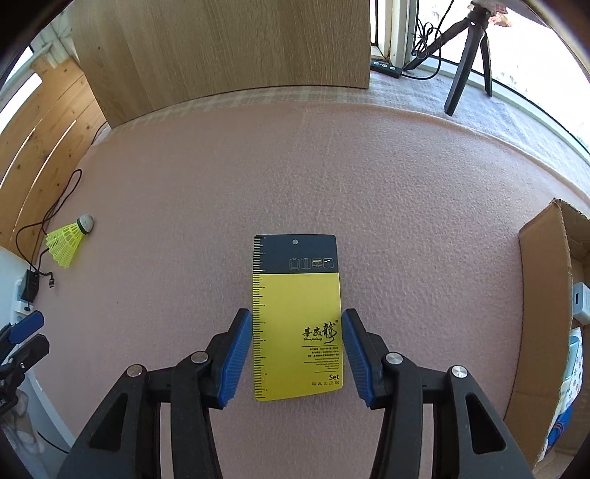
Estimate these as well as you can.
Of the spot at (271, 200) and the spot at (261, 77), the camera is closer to the spot at (271, 200).
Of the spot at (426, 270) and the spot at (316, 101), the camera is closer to the spot at (426, 270).
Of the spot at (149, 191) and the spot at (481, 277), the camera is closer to the spot at (481, 277).
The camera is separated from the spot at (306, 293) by 0.127 m.
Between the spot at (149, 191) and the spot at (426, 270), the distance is 0.292 m.
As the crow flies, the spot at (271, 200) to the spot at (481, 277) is 0.188 m.
